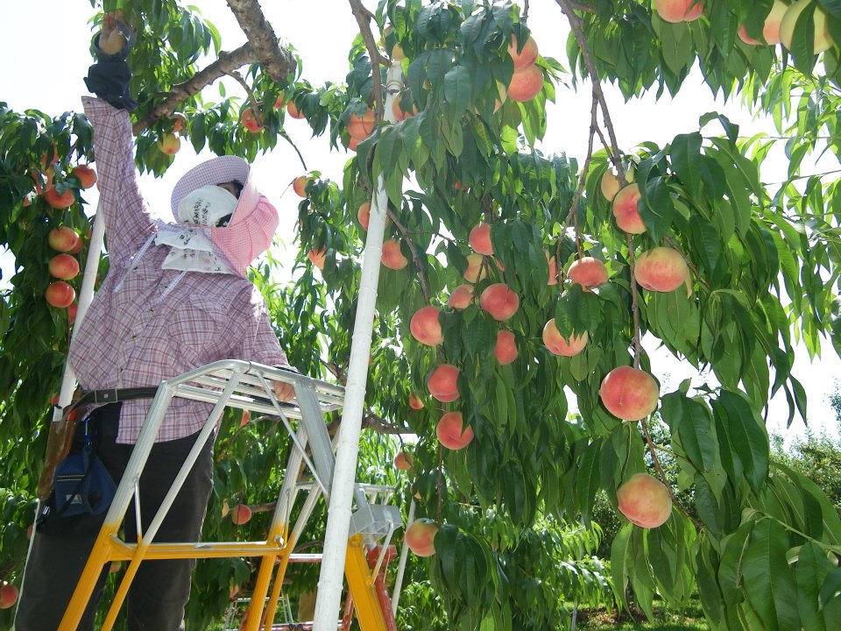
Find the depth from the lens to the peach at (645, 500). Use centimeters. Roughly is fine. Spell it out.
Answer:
One hundred eighty-two centimetres
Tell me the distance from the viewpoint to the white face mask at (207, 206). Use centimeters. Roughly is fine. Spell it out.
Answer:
Two hundred fifty-six centimetres
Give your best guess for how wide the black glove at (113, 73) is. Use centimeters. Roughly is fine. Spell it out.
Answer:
Ten centimetres
